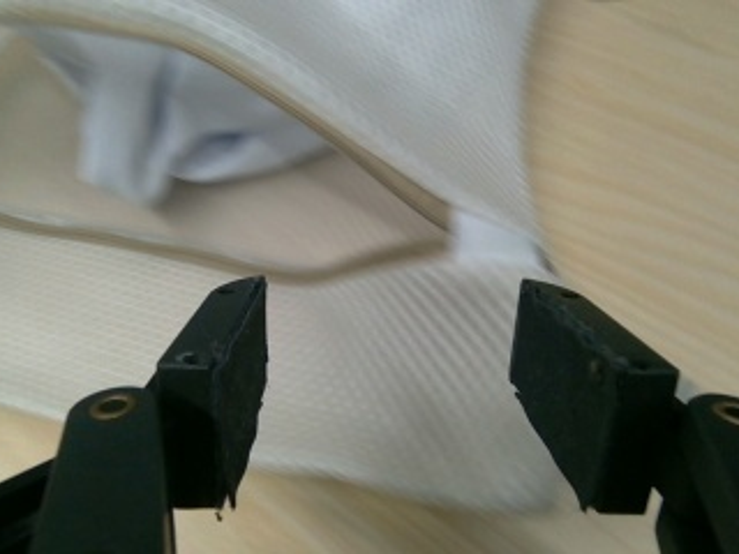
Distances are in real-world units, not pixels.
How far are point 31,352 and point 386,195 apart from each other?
0.139 meters

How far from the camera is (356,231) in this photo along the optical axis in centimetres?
18.2

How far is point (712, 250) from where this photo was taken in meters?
0.181

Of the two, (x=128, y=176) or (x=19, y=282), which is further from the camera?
(x=128, y=176)

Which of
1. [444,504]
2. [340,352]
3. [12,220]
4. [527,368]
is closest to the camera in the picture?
[527,368]

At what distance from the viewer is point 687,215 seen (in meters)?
0.189

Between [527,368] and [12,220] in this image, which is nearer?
[527,368]

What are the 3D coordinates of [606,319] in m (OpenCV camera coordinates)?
(0.039, 0.007, 0.085)

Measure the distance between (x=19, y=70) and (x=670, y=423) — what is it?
0.318 meters

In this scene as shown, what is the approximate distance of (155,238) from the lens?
0.639 feet

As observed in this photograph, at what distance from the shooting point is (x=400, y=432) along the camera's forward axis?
15.4 centimetres

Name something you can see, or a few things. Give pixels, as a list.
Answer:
- white garment [165, 128]

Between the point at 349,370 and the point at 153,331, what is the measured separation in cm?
7.2

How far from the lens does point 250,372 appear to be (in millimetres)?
84

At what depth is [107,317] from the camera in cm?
17.7

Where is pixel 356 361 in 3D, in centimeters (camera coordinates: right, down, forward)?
(-0.4, 2.8, 16.4)

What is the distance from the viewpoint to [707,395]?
7.0 cm

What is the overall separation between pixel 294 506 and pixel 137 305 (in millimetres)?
92
